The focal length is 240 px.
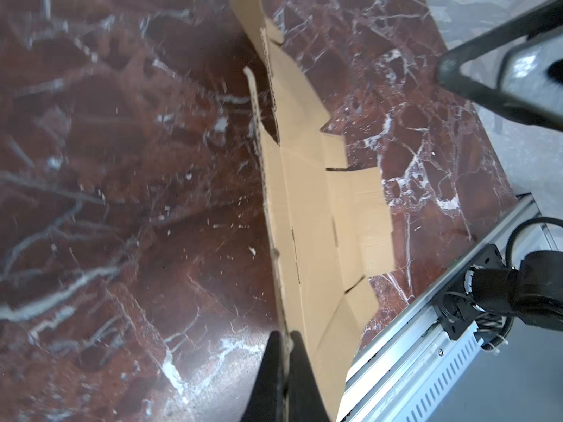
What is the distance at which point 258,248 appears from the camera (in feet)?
0.976

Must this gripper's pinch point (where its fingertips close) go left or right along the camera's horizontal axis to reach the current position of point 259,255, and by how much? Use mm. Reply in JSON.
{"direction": "left", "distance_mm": 29}

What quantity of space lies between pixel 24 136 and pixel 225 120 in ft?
0.648

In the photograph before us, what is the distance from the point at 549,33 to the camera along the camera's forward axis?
0.088 meters

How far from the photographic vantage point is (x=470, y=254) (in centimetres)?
42.9

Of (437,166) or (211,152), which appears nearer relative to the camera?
(211,152)

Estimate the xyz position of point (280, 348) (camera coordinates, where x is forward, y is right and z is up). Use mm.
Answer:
(82, 0, -44)

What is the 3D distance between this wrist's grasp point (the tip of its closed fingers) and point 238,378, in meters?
0.215

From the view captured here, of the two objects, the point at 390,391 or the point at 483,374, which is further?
the point at 483,374

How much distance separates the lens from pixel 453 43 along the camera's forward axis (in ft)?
1.791

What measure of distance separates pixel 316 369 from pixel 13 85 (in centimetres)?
37.5

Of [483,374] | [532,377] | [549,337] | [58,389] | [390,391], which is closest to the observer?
[58,389]

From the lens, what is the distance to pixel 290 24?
37.9 cm

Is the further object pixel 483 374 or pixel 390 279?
pixel 483 374

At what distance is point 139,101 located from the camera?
0.280 meters

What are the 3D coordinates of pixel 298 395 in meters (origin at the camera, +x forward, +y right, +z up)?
(0.063, 0.005, -0.046)

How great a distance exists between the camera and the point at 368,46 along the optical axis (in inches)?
17.16

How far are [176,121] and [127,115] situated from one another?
0.166ft

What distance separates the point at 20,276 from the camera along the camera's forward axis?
0.720ft

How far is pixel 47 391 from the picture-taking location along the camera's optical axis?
0.212 meters

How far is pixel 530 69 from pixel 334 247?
0.789 feet

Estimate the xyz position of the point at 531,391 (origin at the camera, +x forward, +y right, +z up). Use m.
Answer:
(0.418, 0.454, -0.307)

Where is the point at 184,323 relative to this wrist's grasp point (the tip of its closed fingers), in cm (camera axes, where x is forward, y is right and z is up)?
(16.2, -10.5, -6.1)

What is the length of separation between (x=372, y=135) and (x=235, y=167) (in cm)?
24.3

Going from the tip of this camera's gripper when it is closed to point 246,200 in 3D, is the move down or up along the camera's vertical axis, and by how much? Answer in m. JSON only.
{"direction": "up", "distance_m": 0.063}

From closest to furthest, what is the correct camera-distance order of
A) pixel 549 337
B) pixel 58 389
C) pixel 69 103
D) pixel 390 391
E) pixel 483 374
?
1. pixel 58 389
2. pixel 69 103
3. pixel 390 391
4. pixel 483 374
5. pixel 549 337

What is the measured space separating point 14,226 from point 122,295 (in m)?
0.109
